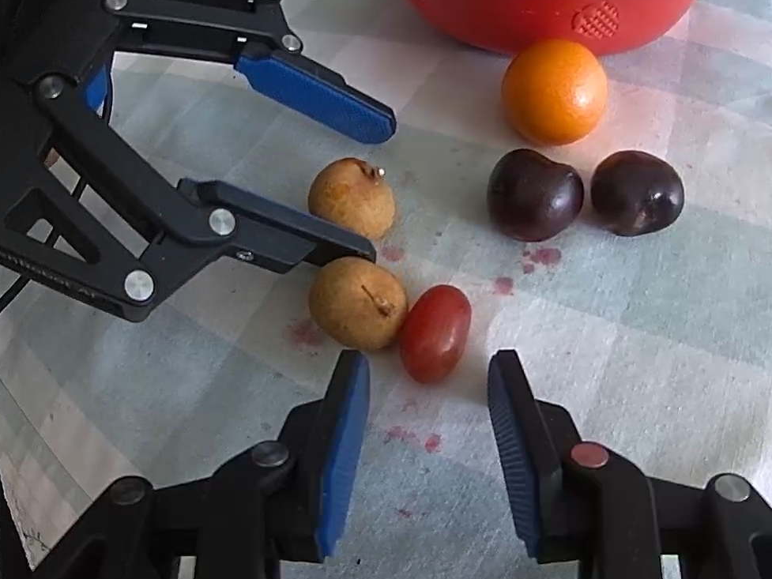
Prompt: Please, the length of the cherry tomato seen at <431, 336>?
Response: 0.027 m

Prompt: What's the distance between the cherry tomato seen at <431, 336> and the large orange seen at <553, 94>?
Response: 0.088 m

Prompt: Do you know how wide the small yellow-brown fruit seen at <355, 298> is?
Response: 0.027 m

